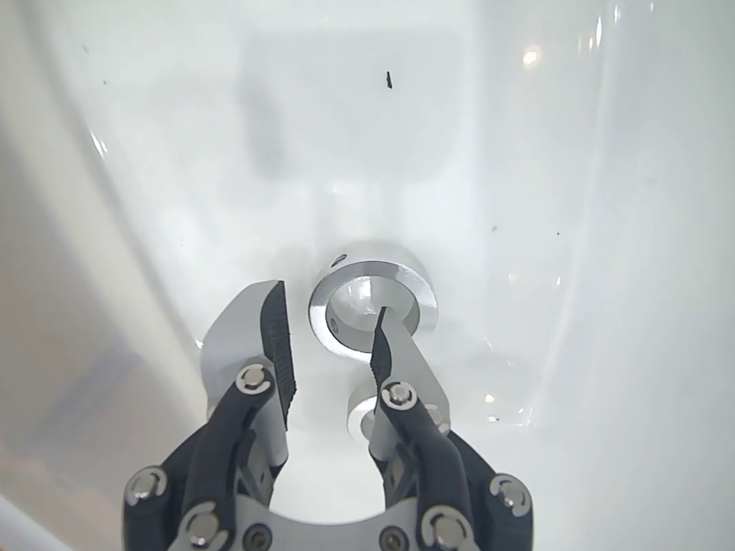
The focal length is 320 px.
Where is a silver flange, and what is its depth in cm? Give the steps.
Position in the image: (367, 277)
Edge pixels: (311, 326), (426, 272)
Apparent size = √((426 − 311)² + (326 − 272)²) = 127 px
True size ≈ 4.9 cm
Distance from the camera = focal length × true size / apparent size = 320 × 4.9 / 127 = 12.3 cm
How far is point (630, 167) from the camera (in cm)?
10.2
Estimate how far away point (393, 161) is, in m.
0.11
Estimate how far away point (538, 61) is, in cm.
9.1
